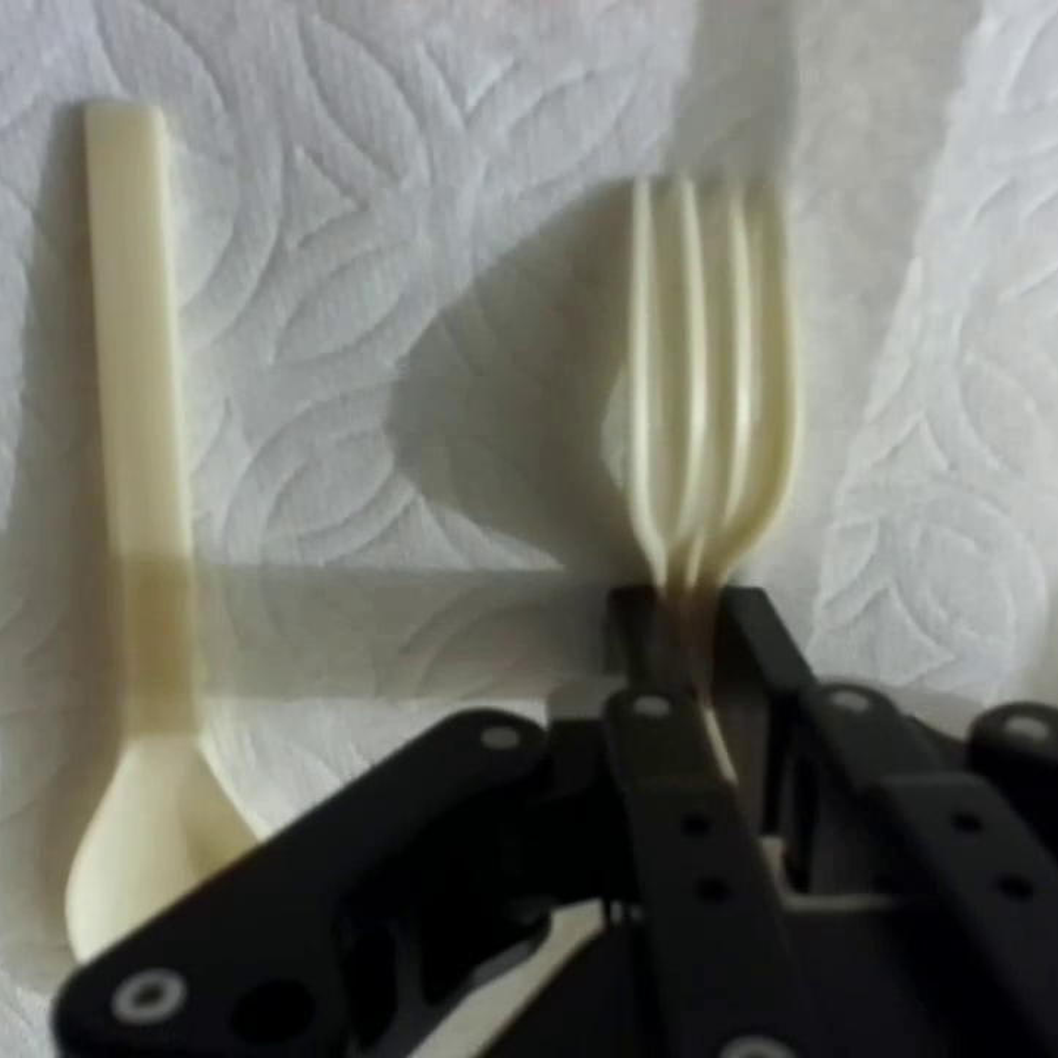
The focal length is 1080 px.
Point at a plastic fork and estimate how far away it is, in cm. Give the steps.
Pixel: (713, 369)
Edges: (704, 688), (712, 180)
Span in the image = sqrt((712 - 704)**2 + (688 - 180)**2) = 508 px
Physical span ~ 7.7 cm
Distance = focal length * physical span / span in the image = 1080 * 7.7 / 508 = 16.4 cm
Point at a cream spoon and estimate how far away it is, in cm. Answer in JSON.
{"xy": [140, 441], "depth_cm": 15.2}
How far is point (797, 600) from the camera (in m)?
0.172
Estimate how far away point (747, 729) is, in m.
0.151
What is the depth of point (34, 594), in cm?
16.4
